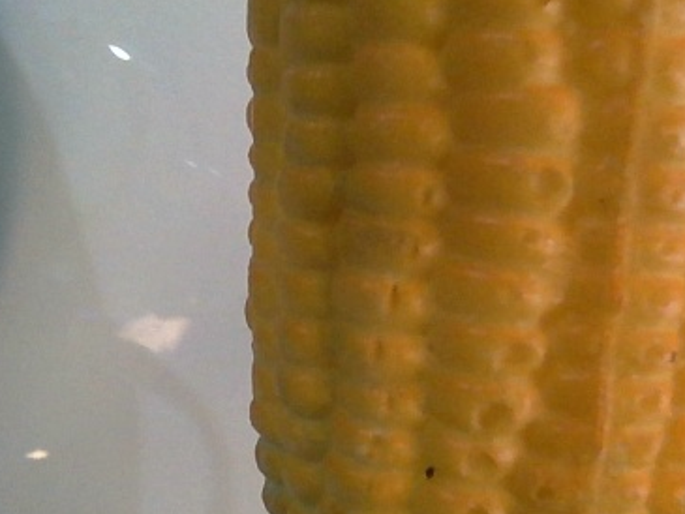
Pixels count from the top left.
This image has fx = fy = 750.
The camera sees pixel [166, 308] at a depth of 23.2 cm.
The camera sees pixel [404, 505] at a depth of 6.0 cm.
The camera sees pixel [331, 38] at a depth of 6.2 cm.
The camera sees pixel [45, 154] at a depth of 24.7 cm.
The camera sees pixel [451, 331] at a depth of 5.8 cm.
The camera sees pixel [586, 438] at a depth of 5.7 cm.
